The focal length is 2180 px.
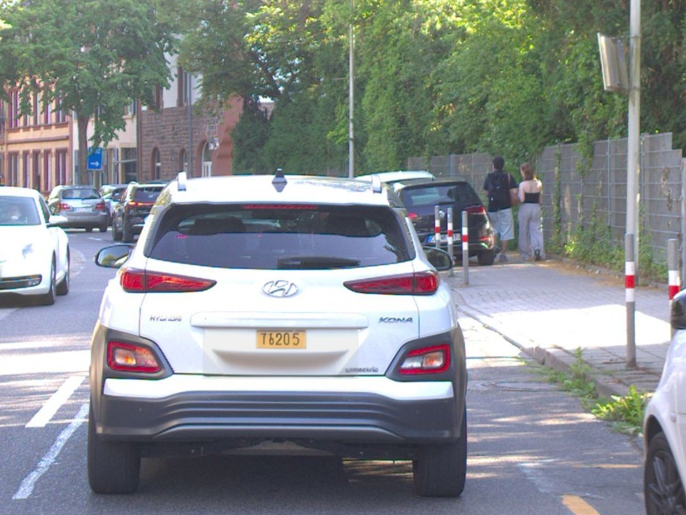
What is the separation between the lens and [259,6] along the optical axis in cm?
7503

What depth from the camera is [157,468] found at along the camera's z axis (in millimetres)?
10152

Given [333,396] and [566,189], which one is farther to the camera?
[566,189]

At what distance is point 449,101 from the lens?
50.0 metres

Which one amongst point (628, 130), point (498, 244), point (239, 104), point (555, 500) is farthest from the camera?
point (239, 104)

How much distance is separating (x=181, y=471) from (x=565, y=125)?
92.9 feet

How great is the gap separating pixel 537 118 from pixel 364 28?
2766 cm

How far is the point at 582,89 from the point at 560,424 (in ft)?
65.9

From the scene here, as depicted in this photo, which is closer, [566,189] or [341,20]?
[566,189]

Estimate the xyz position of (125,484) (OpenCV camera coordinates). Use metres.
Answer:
(-0.99, 1.03, 10.00)

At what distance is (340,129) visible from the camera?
65301mm

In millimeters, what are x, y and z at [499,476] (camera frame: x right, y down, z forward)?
(836, 1165, 11761)

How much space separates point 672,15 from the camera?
30.0 metres

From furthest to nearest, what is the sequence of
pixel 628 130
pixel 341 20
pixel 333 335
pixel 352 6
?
pixel 341 20 > pixel 352 6 > pixel 628 130 > pixel 333 335

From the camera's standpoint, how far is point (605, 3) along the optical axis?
33099mm

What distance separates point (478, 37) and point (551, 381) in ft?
91.4

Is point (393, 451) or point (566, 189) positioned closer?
point (393, 451)

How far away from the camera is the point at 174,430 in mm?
9610

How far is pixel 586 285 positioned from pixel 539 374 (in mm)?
11804

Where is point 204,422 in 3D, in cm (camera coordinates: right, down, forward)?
(-61, 72, 960)

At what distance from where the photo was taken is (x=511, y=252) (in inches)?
1415

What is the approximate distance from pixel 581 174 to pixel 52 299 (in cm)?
1107

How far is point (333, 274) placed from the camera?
9.70 meters
